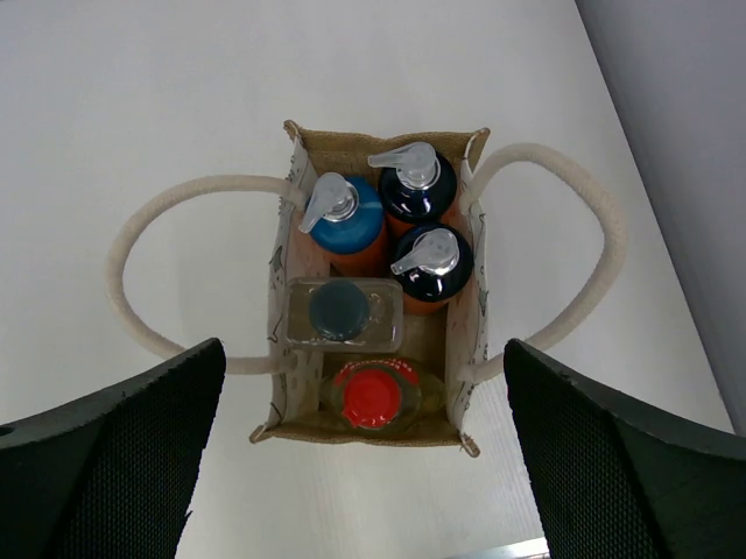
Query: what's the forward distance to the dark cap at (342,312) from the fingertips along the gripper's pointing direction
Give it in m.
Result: 0.076 metres
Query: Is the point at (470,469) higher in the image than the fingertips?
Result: no
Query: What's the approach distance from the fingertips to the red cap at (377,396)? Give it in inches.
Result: 1.0 inches
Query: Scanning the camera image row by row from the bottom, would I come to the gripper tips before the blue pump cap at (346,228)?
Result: yes
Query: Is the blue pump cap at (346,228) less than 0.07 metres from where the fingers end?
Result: no
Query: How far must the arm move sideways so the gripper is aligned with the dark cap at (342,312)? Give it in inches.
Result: left by 0.5 inches
